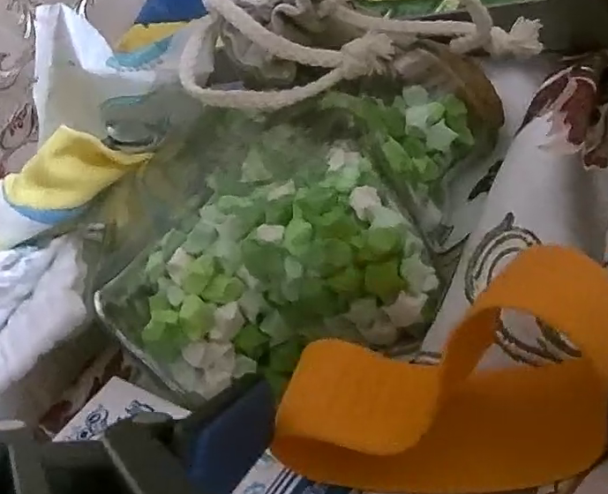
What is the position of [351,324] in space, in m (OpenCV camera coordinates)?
(0.015, 0.025, 0.208)

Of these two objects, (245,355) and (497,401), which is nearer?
(497,401)

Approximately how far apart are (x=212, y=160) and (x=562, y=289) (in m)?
0.151

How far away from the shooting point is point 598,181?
199 mm

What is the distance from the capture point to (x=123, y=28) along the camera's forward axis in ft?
1.788

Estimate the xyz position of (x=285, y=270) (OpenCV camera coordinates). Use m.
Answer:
(-0.006, 0.007, 0.208)

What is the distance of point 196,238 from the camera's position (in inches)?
8.77

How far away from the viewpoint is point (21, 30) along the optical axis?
0.606 meters

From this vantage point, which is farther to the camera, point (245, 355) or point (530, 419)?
point (245, 355)

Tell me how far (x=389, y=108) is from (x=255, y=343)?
0.302 ft

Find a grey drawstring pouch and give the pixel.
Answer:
[276,12]

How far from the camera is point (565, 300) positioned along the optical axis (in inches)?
4.83

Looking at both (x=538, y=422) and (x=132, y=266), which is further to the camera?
(x=132, y=266)

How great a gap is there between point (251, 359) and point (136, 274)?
4.8 cm

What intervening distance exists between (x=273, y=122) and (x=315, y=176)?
0.032 m

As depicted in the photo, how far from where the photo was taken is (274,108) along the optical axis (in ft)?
0.716

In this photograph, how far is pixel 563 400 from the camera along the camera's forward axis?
13.1 centimetres

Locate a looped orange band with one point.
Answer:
(461, 409)

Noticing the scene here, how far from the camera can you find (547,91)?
0.752 feet
